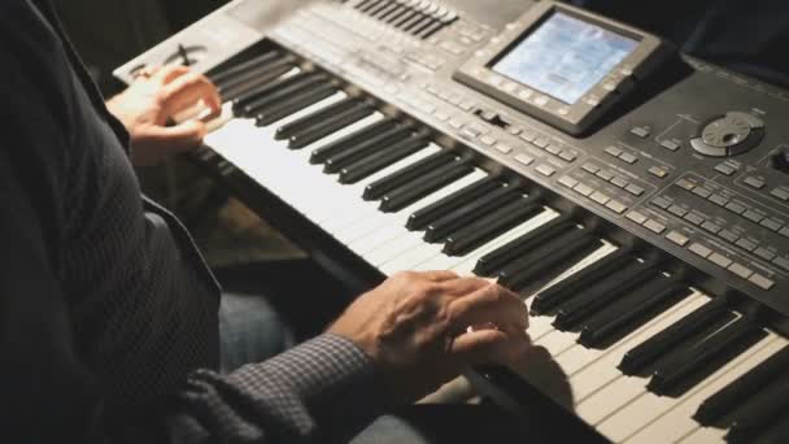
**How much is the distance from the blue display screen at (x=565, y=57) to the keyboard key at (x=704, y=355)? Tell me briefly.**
It's about 0.290 m.

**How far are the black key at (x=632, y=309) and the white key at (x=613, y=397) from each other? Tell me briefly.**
Around 0.073 m.

